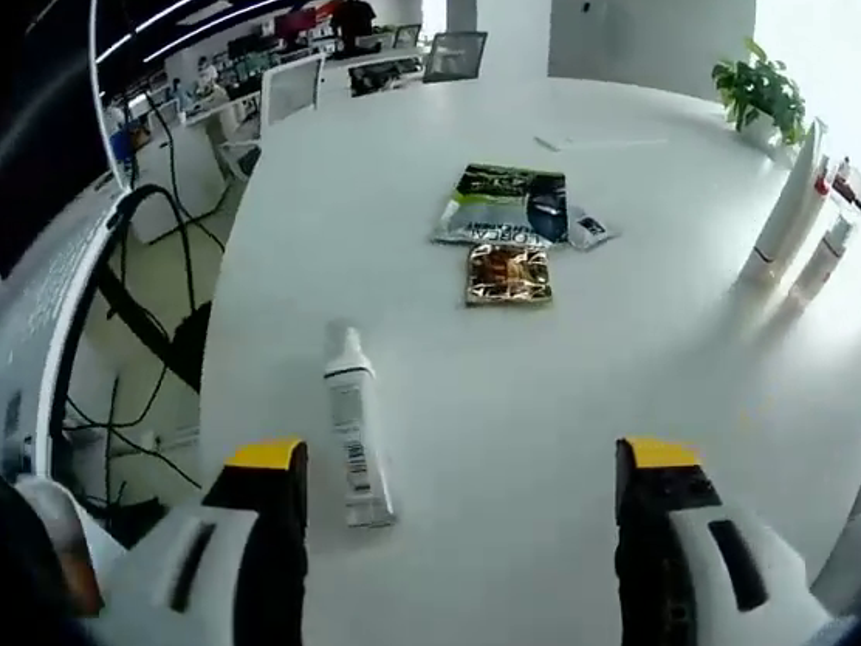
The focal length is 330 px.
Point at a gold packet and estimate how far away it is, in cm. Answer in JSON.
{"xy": [508, 274], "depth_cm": 24.7}
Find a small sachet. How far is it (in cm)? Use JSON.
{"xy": [590, 230], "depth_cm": 28.3}
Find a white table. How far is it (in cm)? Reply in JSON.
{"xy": [583, 389], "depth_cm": 18.3}
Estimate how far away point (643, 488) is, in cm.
7.0
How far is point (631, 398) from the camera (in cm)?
17.6
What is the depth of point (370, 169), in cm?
39.3
